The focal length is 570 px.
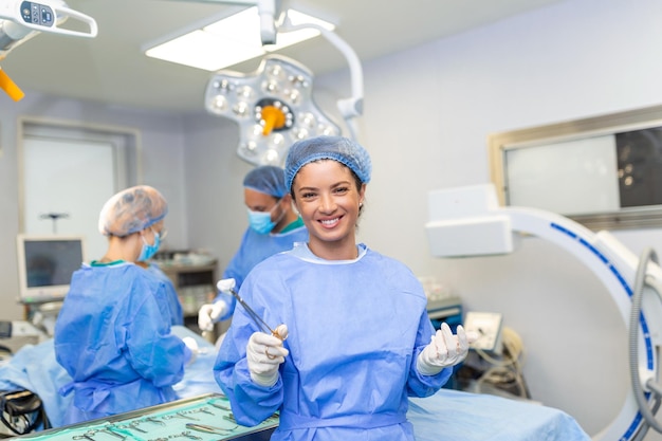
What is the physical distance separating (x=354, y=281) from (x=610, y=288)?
149 centimetres

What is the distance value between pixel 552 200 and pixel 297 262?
85.8 inches

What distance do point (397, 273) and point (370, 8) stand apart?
1.99m

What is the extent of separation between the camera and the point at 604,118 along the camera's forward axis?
2871 millimetres

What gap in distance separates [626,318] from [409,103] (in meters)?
1.91

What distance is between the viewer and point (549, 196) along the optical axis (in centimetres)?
311

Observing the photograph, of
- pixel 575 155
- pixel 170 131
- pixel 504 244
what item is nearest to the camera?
pixel 504 244

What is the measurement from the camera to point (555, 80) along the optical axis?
3043 mm

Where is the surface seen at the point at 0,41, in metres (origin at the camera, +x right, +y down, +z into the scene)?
(-0.84, -0.45, 1.44)

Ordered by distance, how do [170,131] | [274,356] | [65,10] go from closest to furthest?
[274,356] → [65,10] → [170,131]

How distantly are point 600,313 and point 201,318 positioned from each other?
80.4 inches

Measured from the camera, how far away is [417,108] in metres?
3.64

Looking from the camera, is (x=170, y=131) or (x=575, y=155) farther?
(x=170, y=131)

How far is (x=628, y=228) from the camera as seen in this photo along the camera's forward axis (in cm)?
282

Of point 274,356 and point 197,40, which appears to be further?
point 197,40

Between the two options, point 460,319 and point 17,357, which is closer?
point 17,357

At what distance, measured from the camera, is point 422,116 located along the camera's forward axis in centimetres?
362

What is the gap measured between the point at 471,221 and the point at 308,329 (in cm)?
146

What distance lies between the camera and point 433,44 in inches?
140

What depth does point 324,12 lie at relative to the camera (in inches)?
116

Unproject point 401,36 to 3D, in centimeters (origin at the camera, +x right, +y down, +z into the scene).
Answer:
(42, -111, 342)

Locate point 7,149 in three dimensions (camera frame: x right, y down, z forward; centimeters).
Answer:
(-200, -44, 352)

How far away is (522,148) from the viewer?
126 inches
